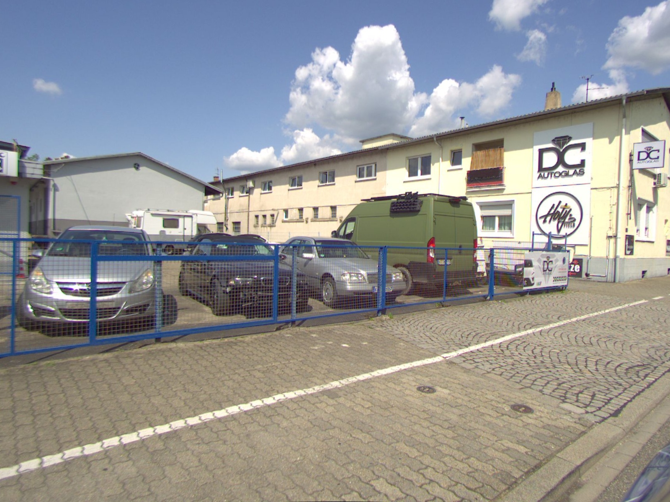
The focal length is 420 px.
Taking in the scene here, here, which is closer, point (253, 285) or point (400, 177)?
point (253, 285)

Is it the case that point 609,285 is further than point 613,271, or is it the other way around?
point 613,271

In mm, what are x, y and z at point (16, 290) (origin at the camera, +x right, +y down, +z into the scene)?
(-3169, 383, 4174)

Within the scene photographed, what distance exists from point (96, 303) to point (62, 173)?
29382 mm

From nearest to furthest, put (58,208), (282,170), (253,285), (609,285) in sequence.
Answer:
(253,285)
(609,285)
(58,208)
(282,170)

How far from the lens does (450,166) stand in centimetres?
2290

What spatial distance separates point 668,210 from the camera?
20.5m

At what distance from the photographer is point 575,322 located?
7.67 meters

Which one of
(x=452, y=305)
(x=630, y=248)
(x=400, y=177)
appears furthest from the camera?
(x=400, y=177)

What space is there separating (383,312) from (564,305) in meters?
4.81

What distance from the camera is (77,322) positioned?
17.2ft

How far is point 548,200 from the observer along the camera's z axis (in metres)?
18.8

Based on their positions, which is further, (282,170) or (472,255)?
(282,170)

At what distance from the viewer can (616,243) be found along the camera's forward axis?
55.4ft

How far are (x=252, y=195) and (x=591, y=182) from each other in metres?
29.4

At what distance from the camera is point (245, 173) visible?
39.7 meters

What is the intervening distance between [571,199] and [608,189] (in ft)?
4.80

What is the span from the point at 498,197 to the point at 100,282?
19189 millimetres

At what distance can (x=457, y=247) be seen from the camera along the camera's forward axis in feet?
30.1

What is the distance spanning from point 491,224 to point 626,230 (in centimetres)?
620

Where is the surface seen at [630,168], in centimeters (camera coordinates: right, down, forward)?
(1182, -319, 1649)

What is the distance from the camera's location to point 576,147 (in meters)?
17.9

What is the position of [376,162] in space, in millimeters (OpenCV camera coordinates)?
(2769, -5611, 27428)
